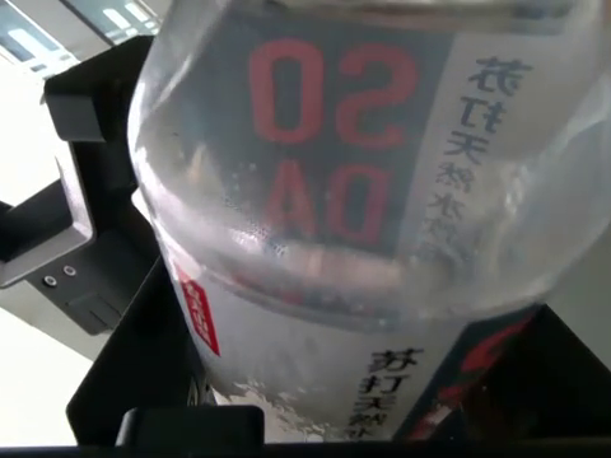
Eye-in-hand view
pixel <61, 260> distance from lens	22.0 centimetres.
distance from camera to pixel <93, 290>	24.0 centimetres.
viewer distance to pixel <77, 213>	20.5 centimetres.
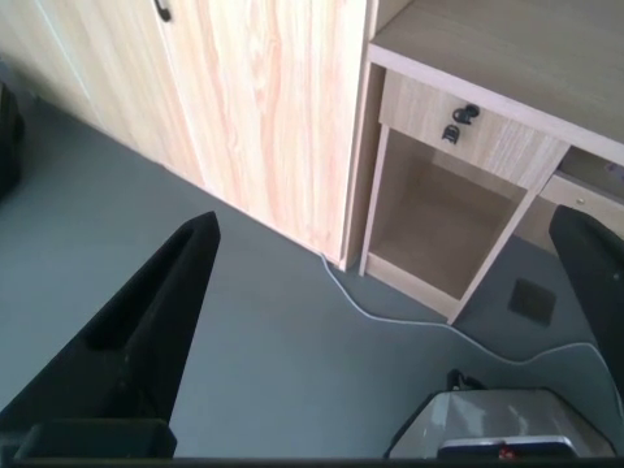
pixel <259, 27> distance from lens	69.9 centimetres.
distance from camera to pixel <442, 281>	101.7 centimetres.
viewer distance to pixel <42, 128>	150.0 centimetres.
